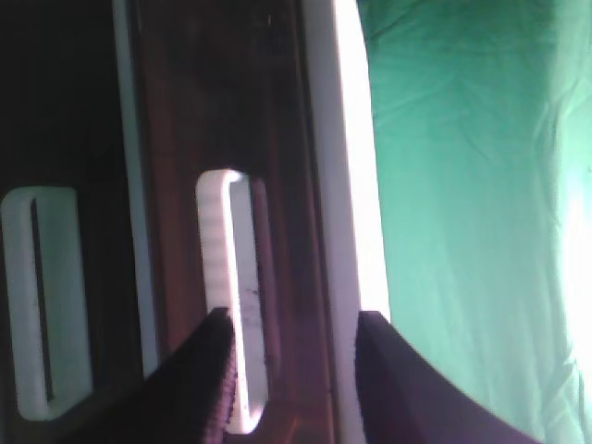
[request] How far does the surface at [306, 307] lie from the point of view of this shot? No need to be exact.
[reply] About 20cm from the camera.
[request] More than 70cm between the camera and the surface at [424, 171]?
[reply] no
[request] Please tell me the depth of the surface at [398, 70] as seen from the camera. No need to be exact.
[reply] That's 45cm.
[request] Quick one: the surface at [204, 202] nearer the lens than the surface at [528, 308]?
[reply] yes
[request] At what distance from the camera does the surface at [325, 67] appear? No need to be exact.
[reply] About 20cm from the camera.
[request] Tell me how far into the scene the surface at [541, 319] sits, measured from the camera. No need to be exact.
[reply] That's 42cm.
